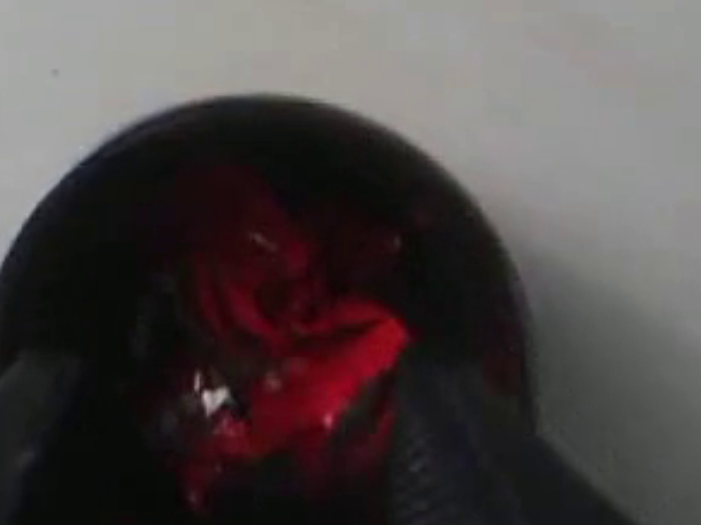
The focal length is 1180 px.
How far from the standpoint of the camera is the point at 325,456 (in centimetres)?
17.1

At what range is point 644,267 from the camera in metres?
0.22

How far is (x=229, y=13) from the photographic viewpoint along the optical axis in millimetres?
214

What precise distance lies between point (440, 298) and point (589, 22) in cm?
8.2

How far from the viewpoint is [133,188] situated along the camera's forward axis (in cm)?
15.1

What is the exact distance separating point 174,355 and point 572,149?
8.7cm

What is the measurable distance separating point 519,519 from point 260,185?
3.37 inches

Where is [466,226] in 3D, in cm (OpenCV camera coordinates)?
(1.4, -0.4, 14.6)

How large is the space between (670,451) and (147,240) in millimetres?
105

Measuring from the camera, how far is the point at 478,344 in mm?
153

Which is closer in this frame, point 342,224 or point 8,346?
point 8,346

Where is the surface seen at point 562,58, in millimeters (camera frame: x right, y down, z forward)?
(39, -37, 218)

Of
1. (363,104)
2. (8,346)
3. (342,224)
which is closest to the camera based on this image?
(8,346)

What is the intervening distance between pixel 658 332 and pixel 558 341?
0.02m

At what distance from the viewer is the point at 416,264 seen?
163 mm

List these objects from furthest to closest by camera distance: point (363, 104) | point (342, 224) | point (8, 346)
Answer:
point (363, 104), point (342, 224), point (8, 346)

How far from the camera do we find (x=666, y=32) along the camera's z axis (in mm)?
219

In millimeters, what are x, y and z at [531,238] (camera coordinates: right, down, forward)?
(32, -5, 217)

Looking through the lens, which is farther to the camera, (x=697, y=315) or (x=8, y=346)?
(x=697, y=315)

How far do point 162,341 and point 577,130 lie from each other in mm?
90

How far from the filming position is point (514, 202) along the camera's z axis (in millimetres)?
217

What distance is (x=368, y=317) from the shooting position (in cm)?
17.1
